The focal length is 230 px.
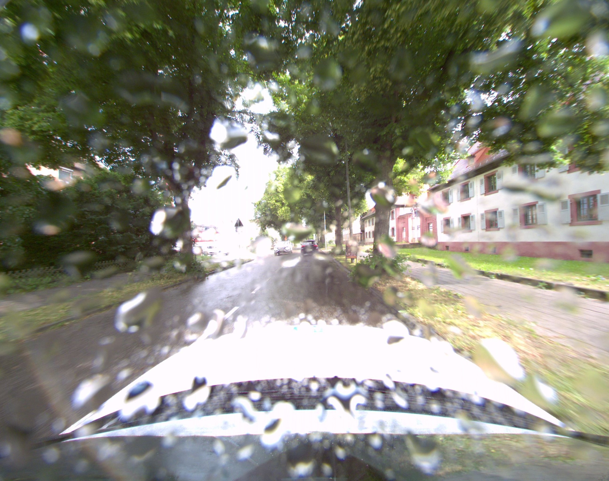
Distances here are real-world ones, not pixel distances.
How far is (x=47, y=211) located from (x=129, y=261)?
179 inches

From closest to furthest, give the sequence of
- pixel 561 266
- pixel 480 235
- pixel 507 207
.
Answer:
pixel 561 266
pixel 507 207
pixel 480 235

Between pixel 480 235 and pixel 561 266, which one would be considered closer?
pixel 561 266

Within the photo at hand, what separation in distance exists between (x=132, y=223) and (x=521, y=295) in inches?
771

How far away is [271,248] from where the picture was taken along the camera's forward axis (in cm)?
5305

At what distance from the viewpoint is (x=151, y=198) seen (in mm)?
16809

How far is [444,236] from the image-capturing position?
25.4 m

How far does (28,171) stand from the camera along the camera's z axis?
32.8 ft

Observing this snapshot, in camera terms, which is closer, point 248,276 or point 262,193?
point 248,276

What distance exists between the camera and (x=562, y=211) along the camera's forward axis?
1340 cm

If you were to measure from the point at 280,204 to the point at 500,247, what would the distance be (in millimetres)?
32507

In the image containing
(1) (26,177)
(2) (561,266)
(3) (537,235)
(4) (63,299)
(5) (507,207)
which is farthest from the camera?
(5) (507,207)

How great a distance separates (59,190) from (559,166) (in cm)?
2247

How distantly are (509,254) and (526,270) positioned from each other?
885 centimetres

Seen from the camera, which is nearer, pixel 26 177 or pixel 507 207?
pixel 26 177

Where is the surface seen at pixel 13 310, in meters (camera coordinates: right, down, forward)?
(-7.12, 1.70, 5.50)

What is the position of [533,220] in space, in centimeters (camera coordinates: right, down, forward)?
(1521, -124, 1541)

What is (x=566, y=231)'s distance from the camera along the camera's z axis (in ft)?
43.7

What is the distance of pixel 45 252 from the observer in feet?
36.0

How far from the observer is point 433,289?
575cm

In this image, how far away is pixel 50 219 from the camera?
1087cm

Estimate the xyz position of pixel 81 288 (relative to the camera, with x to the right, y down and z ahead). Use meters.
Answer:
(-8.17, 1.74, 8.20)

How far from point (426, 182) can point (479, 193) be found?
13.3 m
